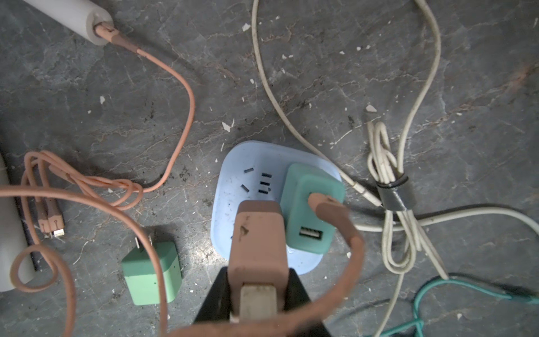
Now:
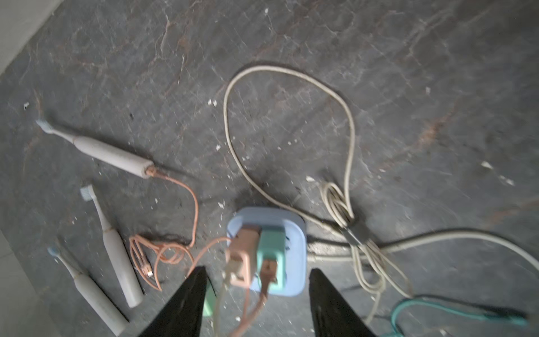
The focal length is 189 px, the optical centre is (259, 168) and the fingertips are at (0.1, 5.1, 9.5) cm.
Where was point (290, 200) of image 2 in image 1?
[335, 135]
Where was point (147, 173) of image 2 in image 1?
[98, 32]
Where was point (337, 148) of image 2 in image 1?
[417, 71]
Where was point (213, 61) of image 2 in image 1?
out of view
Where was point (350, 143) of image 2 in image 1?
[432, 68]
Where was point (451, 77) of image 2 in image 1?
out of view
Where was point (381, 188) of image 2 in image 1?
[450, 137]
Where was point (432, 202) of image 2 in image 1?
[497, 162]
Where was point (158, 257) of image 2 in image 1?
[87, 197]
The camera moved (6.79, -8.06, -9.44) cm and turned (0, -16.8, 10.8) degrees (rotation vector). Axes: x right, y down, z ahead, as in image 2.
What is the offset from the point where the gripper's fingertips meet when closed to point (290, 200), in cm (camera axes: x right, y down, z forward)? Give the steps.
Match in image 1: (335, 135)
Lens distortion: small
Without the rotation = (335, 135) rotated by (0, 16.8, -10.8) degrees = (400, 107)
Parallax in x = 400 - 290 = 110 px
Pixels from centre = 400 - 259 = 141 px
Depth = (focal length * move right - pixels from centre * move ahead) / parallax = (189 * 6.79 - 141 * (-9.44)) / 110 = (1283.31 - (-1331.04)) / 110 = 2614.35 / 110 = 23.8 cm
Right of the camera ≈ 3.9 cm
Down from the camera ≈ 3.7 cm
Offset = (right, down, depth) - fingertips = (3.9, 3.7, 23.8) - (0.1, 5.1, 9.5) = (3.8, -1.4, 14.3) cm
Between the fingers? no
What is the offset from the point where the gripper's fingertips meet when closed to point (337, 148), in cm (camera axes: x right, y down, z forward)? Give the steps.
Match in image 1: (417, 71)
Lens distortion: small
Without the rotation = (417, 71) rotated by (0, 16.8, -10.8) degrees = (512, -9)
Parallax in x = 512 - 337 = 175 px
Pixels from centre = 512 - 259 = 253 px
Depth = (focal length * move right - pixels from centre * move ahead) / parallax = (189 * 6.79 - 253 * (-9.44)) / 175 = (1283.31 - (-2388.32)) / 175 = 3671.63 / 175 = 21.0 cm
Right of the camera = (x - centre x) * depth / focal length = (337 - 259) * 21.0 / 189 = 8.7 cm
Down from the camera = (y - centre y) * depth / focal length = (148 - 168) * 21.0 / 189 = -2.2 cm
Offset = (right, down, depth) - fingertips = (8.7, -2.2, 21.0) - (0.1, 5.1, 9.5) = (8.6, -7.3, 11.5) cm
Between the fingers? no
